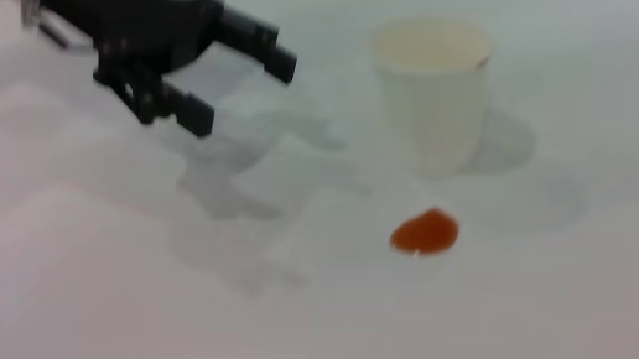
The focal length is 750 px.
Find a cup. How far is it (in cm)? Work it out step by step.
Location: (452, 105)
Edges: (432, 17), (432, 176)
Span in pixels = 176 − 17 = 159 px
Physical span ≈ 9.9 cm
Distance = focal length × physical span ÷ span in pixels = 750 × 9.9 ÷ 159 = 46.7 cm
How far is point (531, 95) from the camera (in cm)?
53.3
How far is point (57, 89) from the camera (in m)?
0.59
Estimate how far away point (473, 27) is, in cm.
45.7
